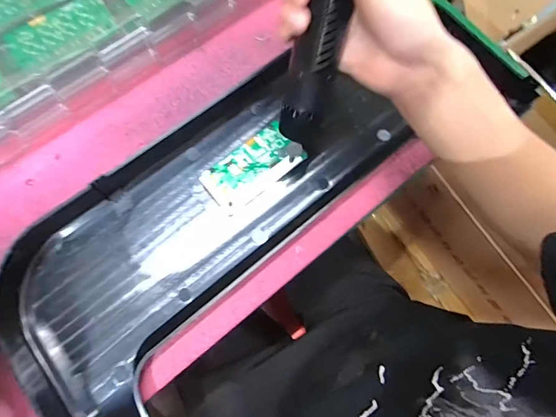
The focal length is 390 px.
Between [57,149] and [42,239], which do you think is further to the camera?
[57,149]

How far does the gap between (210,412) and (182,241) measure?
0.297m

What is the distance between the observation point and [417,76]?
9.83 inches

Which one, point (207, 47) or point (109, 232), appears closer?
point (109, 232)

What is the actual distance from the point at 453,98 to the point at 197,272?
0.243m

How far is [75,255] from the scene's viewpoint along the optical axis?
13.71 inches

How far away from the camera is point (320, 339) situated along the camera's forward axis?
533mm

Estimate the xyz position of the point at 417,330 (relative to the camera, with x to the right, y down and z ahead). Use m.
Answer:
(0.151, 0.131, 0.455)

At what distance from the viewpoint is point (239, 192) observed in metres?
0.363

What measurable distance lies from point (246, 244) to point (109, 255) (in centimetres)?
12.3

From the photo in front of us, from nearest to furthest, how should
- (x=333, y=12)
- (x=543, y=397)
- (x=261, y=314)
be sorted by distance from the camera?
1. (x=333, y=12)
2. (x=543, y=397)
3. (x=261, y=314)

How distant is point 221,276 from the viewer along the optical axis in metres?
0.350

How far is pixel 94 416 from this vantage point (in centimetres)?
32.1

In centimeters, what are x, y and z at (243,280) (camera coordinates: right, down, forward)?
(-3.1, 6.2, 35.4)

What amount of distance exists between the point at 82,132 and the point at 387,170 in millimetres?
302

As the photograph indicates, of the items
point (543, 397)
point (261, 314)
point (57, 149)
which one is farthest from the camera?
point (261, 314)

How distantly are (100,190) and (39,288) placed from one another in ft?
0.319

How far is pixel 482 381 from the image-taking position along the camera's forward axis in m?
0.341

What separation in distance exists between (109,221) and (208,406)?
1.033ft

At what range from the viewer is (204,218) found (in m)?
0.365

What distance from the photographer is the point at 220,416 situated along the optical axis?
535 mm

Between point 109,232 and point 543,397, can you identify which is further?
point 109,232

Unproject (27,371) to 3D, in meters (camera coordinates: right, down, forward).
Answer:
(-0.198, 0.127, 0.312)
